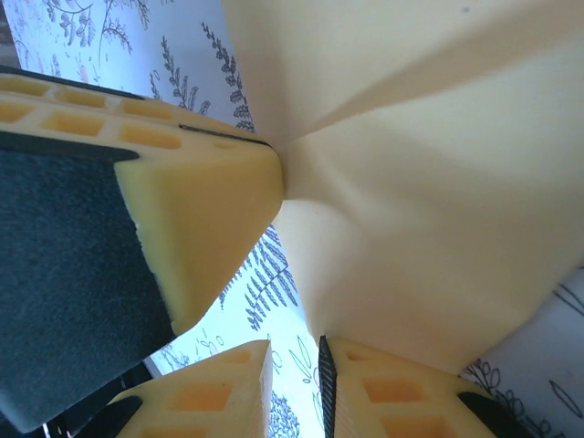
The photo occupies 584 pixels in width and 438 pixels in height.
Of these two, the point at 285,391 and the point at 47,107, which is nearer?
the point at 47,107

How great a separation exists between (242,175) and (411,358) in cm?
5.2

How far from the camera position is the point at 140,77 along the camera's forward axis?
0.475 ft

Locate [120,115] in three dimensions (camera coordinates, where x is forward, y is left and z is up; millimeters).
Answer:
(69, 34, 20)

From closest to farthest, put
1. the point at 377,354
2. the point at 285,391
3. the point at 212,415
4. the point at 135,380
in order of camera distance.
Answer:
1. the point at 212,415
2. the point at 377,354
3. the point at 285,391
4. the point at 135,380

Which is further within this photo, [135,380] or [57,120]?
[135,380]

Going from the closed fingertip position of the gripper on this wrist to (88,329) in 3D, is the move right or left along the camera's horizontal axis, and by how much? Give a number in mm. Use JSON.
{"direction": "left", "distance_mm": 35}

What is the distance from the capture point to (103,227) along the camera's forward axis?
0.051 metres

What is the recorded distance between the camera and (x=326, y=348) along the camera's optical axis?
3.34 inches

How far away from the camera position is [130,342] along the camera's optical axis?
2.45 inches

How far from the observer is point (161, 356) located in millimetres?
256

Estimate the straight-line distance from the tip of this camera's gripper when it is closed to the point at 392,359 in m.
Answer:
0.027

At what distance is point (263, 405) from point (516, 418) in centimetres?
4.6

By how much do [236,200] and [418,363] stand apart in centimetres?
5.0

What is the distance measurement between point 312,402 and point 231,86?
99 millimetres

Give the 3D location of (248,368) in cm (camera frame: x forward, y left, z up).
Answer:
(7.3, 0.9, -3.1)

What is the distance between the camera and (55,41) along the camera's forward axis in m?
0.238

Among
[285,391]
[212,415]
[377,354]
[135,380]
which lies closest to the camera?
[212,415]

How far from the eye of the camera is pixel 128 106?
7.8cm

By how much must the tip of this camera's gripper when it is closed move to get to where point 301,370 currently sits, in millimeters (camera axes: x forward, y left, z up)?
(19, -1, -12)

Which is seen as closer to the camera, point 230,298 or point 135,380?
point 230,298

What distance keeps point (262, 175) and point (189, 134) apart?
17 millimetres

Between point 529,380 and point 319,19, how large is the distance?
0.075 m

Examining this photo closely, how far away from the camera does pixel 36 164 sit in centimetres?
4.4

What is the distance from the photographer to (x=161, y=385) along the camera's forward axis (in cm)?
6.6

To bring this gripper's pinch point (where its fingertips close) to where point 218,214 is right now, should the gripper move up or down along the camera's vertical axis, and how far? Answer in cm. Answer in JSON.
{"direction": "up", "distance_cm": 3.6}

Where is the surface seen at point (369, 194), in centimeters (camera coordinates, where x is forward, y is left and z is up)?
(7.2, -1.5, 0.5)
